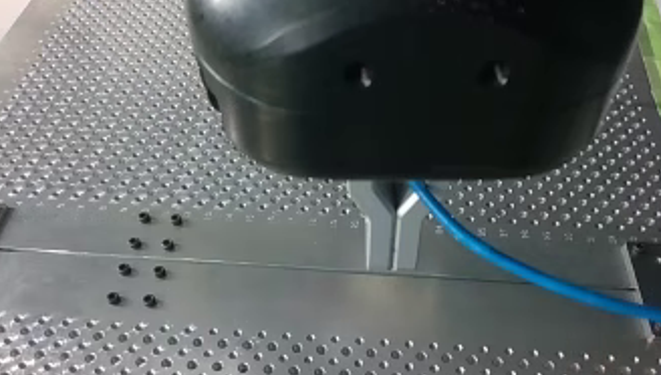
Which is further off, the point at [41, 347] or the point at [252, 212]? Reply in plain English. The point at [252, 212] is more distant.
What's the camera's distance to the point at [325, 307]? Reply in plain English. Depth: 51.1 centimetres.
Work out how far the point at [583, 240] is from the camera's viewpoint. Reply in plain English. 56.1 centimetres or so.
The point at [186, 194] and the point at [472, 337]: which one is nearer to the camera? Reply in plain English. Should be the point at [472, 337].
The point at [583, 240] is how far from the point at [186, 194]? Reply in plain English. roughly 37.9 centimetres
